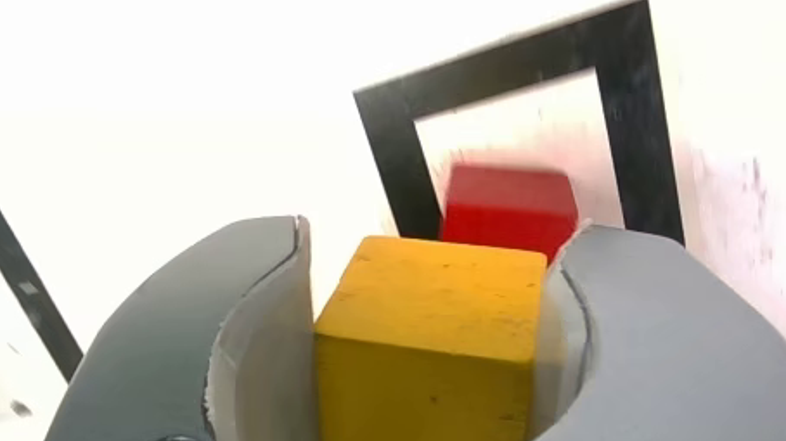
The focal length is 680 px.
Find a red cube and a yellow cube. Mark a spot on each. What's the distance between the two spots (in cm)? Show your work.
Red cube: pixel (497, 204), depth: about 20.8 cm
Yellow cube: pixel (419, 421), depth: about 11.6 cm
Difference across the image: about 6.2 cm
Depth difference = 20.8 - 11.6 = 9.2 cm
Total distance = sqrt(difference across the image^2 + depth difference^2) = sqrt(6.2^2 + 9.2^2) = 11.1 cm
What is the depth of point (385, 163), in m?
0.25
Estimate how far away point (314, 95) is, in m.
0.25
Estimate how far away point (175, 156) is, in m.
0.27
